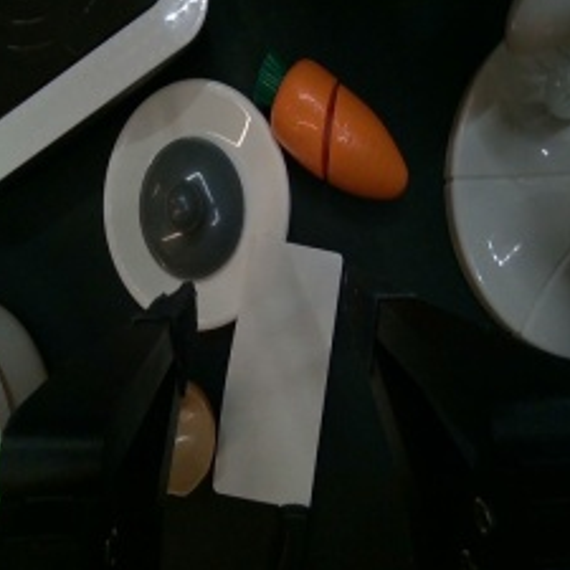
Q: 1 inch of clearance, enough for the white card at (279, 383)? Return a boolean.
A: False
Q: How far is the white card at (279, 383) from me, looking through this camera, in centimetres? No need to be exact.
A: The depth is 21 centimetres.
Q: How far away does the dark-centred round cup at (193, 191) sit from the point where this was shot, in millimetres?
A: Estimated at 206 millimetres.
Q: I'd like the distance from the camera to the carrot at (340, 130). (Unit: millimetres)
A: It's 194 millimetres away.
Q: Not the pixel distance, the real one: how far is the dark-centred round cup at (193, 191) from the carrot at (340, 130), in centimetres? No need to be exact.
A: Straight line: 8 centimetres.
